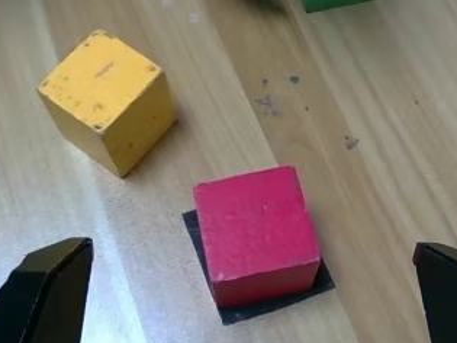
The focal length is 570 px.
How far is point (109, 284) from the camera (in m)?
0.247
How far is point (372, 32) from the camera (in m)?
0.287
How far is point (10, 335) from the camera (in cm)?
8.9
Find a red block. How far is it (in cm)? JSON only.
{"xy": [251, 233], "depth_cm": 20.8}
